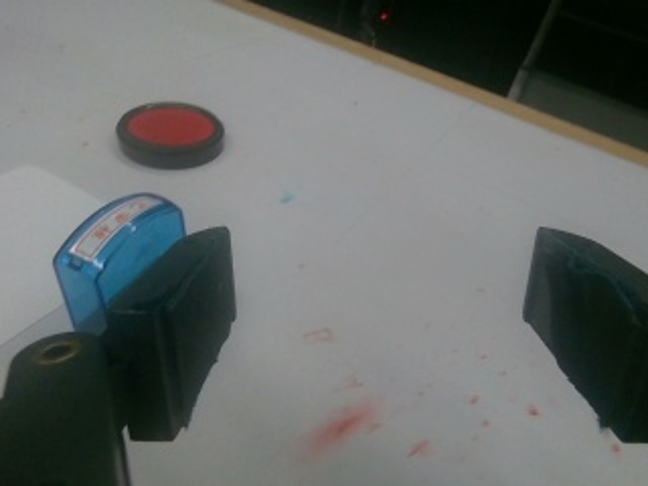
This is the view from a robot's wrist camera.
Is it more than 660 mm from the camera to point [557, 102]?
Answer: Yes
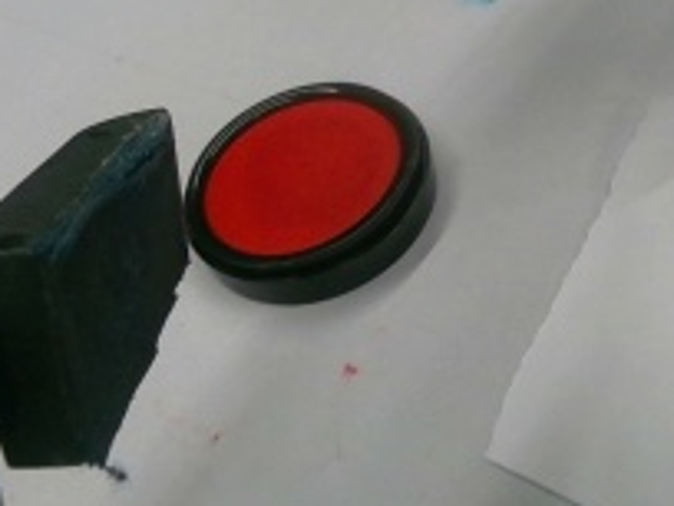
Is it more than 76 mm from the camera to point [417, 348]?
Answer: Yes
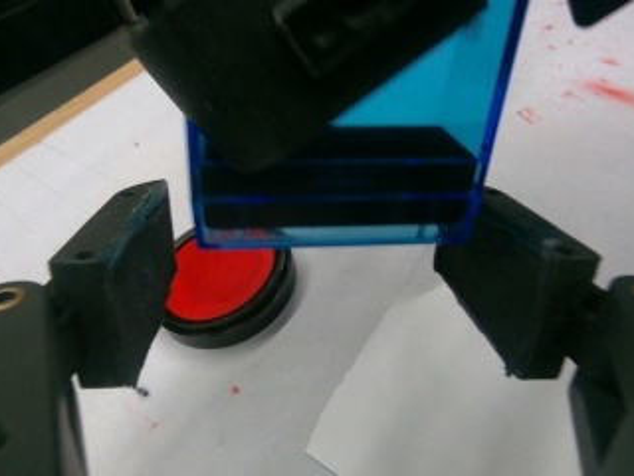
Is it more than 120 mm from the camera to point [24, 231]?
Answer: Yes
